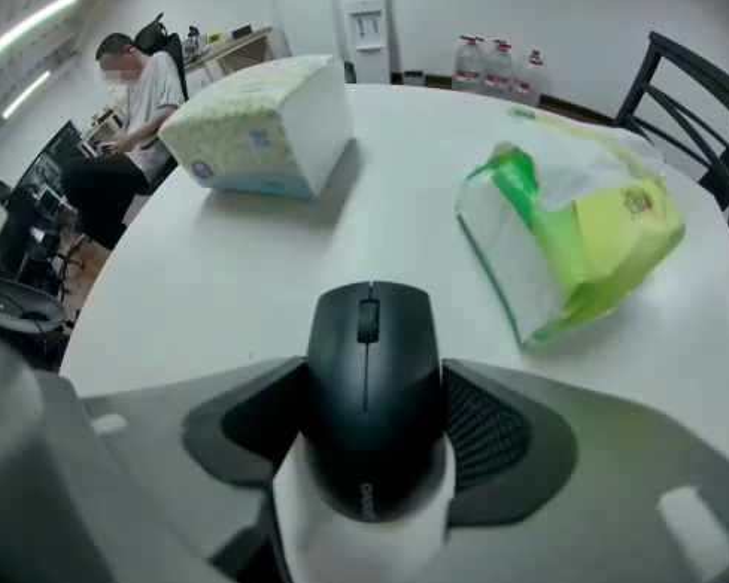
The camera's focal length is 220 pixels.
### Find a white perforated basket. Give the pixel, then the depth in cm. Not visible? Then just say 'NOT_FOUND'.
NOT_FOUND

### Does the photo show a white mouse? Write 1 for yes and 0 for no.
0

### What depth would a depth sensor at the camera report for the crinkled green-and-yellow plastic packet near (583, 236)? Not visible? Then just say 'NOT_FOUND'.
It's about 6.2 cm away.

### Compute the depth of the black plastic computer mouse in camera coordinates. Not visible? Then just say 'NOT_FOUND'.
The black plastic computer mouse sits about 10.2 cm away.

